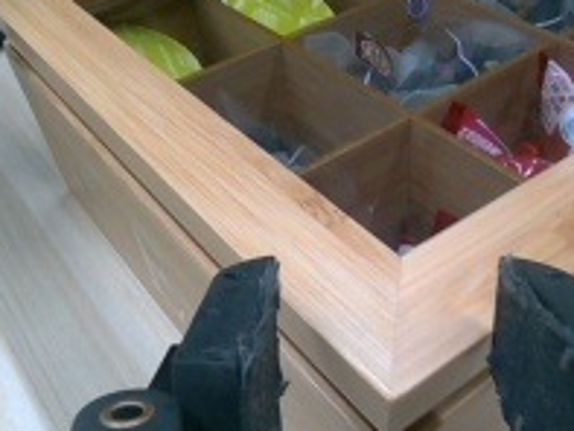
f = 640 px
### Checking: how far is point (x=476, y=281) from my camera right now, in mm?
110 mm.

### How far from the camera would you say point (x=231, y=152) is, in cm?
16.2 cm.

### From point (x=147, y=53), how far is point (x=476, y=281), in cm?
19.2 cm.

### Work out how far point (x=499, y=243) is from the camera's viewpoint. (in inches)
4.7 in.

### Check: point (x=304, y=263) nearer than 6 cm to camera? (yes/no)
No.

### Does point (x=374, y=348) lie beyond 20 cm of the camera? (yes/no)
No.

